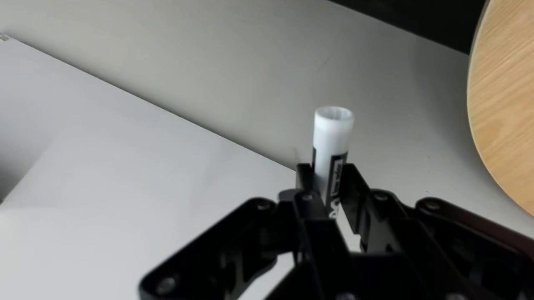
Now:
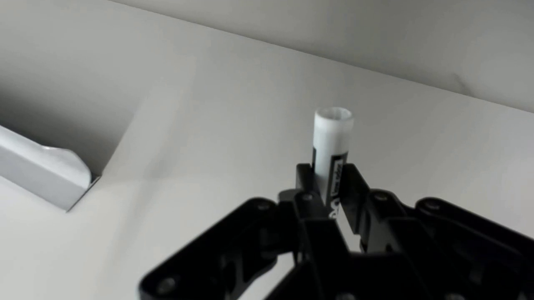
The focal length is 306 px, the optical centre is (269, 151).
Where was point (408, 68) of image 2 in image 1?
[260, 142]
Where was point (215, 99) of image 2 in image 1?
[106, 151]
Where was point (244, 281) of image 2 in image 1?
on the gripper
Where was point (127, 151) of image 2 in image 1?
[26, 186]
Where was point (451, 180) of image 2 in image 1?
hidden
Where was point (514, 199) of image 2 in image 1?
hidden
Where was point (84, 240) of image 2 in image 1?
out of view
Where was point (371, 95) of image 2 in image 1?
[223, 160]
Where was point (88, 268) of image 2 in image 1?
out of view
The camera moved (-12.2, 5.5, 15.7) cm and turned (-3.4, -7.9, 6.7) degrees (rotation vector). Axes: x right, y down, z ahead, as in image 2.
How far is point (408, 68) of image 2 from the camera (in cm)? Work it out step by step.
Same point in image 1: (260, 142)
Lens distortion: small
With the camera's turn undone = (260, 142) rotated by (3.4, 7.9, -6.7) degrees = (300, 122)
Disparity in x = 300 - 408 = -108 px
Pixels from centre = 300 - 269 = 31 px
Depth = (focal length * move right - pixels from centre * move ahead) / disparity = (306 * (-12.2) - 31 * 15.7) / (-108) = (-3733.2 - 486.7) / (-108) = -4219.9 / (-108) = 39.1 cm
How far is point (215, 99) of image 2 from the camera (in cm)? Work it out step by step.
Same point in image 1: (106, 151)
Lens distortion: small
With the camera's turn undone = (106, 151) rotated by (3.4, 7.9, -6.7) degrees = (157, 149)
Disparity in x = 157 - 215 = -58 px
Pixels from centre = 157 - 269 = -112 px
Depth = (focal length * move right - pixels from centre * move ahead) / disparity = (306 * (-12.2) - (-112) * 15.7) / (-58) = (-3733.2 - (-1758.4)) / (-58) = -1974.8 / (-58) = 34.0 cm
